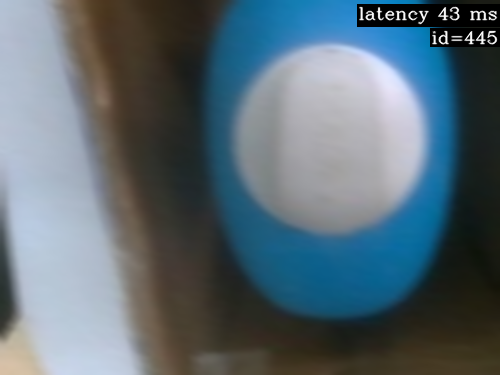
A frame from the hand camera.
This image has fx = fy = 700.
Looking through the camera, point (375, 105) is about 11.3 centimeters away.
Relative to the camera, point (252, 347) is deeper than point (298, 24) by 6.0 centimeters.
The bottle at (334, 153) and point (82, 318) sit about 27.0 centimeters from each other.
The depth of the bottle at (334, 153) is 11.8 centimeters.
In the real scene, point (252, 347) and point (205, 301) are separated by 2.1 centimeters, point to point.
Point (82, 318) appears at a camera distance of 35.8 centimeters.
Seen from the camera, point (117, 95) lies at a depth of 16.5 centimeters.
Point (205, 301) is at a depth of 20.7 centimeters.
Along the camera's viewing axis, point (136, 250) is 16.4 centimeters out.
